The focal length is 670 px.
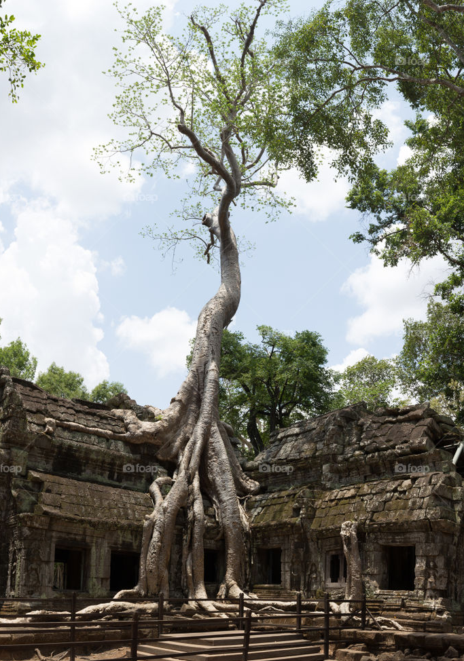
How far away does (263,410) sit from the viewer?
2983 cm

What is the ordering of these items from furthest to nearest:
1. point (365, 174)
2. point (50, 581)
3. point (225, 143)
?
point (225, 143) > point (365, 174) > point (50, 581)

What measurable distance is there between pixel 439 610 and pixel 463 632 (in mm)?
512

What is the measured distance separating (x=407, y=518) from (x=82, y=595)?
6.98 metres

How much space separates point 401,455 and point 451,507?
6.26 feet

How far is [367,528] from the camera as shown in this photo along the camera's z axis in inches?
548

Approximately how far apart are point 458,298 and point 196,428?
9.86m

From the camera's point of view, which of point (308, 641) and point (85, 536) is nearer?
point (308, 641)

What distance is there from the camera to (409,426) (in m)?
15.4

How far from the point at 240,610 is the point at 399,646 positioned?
298cm

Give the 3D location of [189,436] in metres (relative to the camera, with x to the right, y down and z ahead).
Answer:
(-1.15, 2.89, 18.76)

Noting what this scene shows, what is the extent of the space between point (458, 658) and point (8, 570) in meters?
8.78

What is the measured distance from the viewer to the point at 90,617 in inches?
524

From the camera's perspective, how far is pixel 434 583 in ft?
41.7

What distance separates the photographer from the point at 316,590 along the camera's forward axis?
1519cm

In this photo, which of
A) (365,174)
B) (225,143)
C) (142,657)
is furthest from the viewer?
(225,143)

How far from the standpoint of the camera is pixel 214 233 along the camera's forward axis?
2401 centimetres

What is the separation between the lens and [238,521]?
1690cm

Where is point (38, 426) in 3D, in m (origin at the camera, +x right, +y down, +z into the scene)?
(-4.47, 2.21, 15.79)

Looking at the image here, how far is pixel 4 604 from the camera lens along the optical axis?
13533mm

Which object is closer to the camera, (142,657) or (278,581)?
(142,657)

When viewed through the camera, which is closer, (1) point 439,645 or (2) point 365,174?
(1) point 439,645

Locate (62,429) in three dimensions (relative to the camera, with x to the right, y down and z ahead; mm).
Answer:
(-4062, 2380, 16423)
